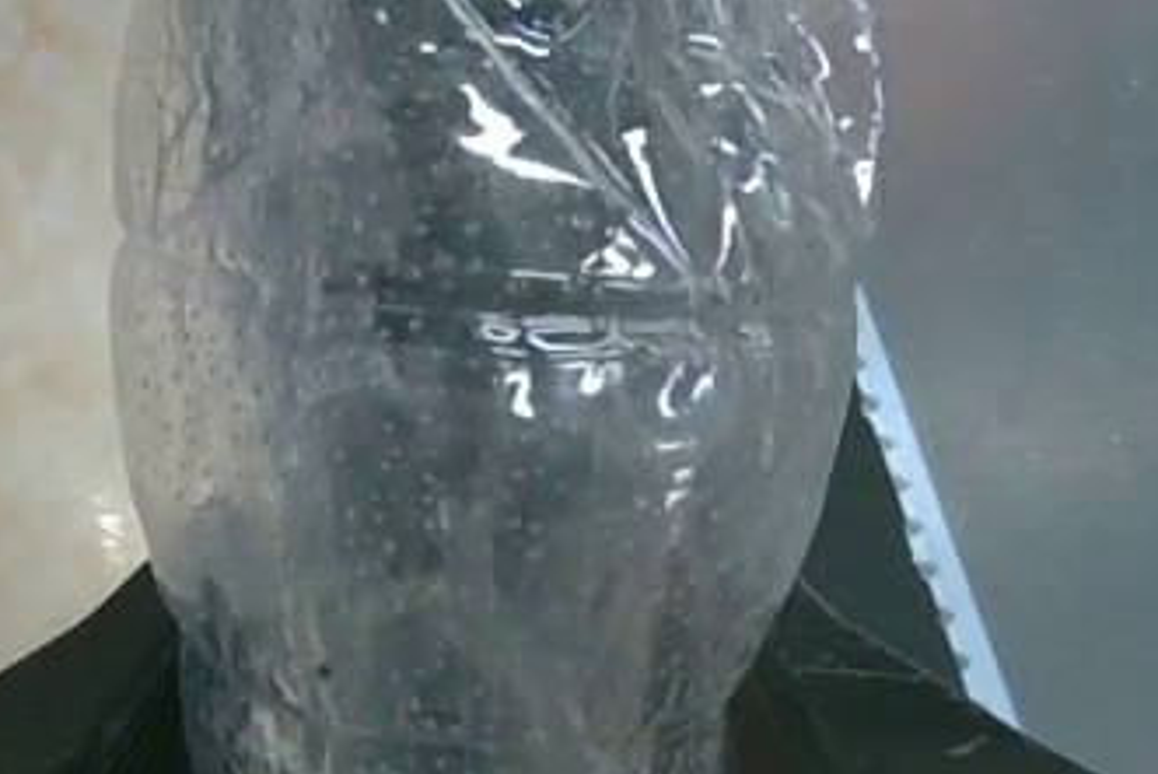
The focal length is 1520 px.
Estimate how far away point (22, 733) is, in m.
0.088
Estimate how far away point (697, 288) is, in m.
0.088
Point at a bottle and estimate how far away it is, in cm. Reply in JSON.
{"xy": [505, 85], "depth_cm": 8.6}
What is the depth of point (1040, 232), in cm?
42.4
